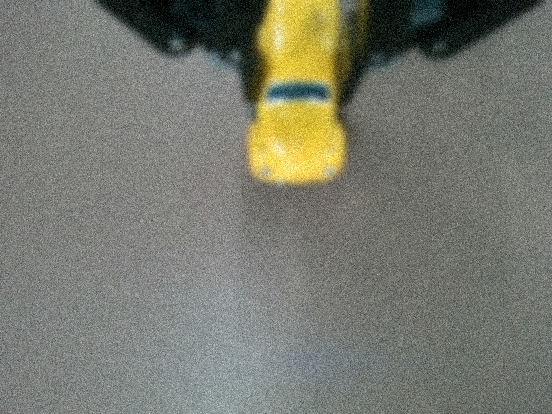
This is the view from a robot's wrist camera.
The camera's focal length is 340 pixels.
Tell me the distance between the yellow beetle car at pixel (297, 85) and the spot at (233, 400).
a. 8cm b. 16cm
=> b
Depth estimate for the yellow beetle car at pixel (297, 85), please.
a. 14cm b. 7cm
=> a
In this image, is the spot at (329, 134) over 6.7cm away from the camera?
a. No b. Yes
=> b
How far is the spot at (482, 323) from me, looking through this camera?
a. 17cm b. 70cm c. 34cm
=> a
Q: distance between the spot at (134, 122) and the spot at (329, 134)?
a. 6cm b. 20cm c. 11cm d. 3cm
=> c
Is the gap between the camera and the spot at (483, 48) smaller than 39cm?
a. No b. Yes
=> b
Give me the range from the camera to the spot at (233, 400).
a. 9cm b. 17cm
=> b
